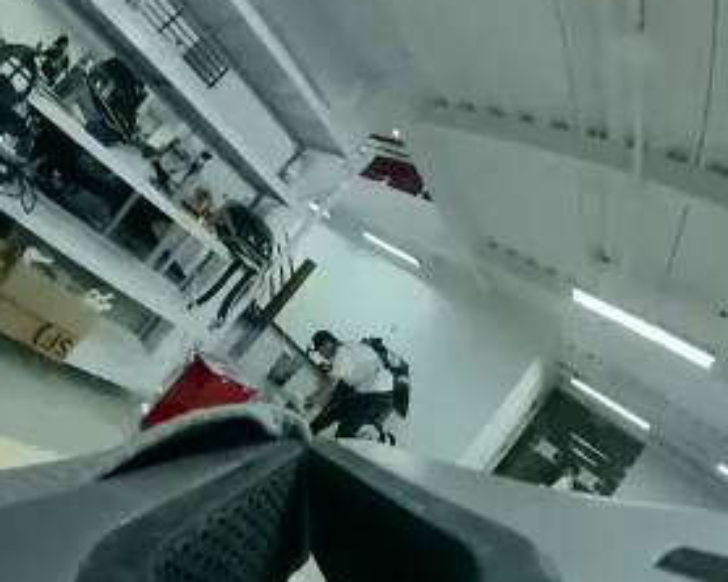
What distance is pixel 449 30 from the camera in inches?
76.24

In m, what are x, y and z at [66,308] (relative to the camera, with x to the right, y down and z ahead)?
(-1.116, 0.088, 1.248)

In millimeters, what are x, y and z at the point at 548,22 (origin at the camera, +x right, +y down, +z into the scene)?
(891, -1196, 1537)

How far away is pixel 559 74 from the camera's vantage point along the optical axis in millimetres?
1775

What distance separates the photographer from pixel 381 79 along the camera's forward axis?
2502 mm

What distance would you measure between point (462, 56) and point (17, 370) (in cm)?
279.2

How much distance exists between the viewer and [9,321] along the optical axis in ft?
3.65

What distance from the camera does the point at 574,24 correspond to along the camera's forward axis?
1.46 metres

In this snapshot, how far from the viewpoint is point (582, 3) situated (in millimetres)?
1344

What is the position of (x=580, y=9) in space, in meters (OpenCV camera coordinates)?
(0.967, -1.157, 1.376)

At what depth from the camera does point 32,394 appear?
50.60 inches

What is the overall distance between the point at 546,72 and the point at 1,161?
247.9cm

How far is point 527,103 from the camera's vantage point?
6.868 ft

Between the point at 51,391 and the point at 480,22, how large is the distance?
273.0 cm

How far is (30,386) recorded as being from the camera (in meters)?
1.30
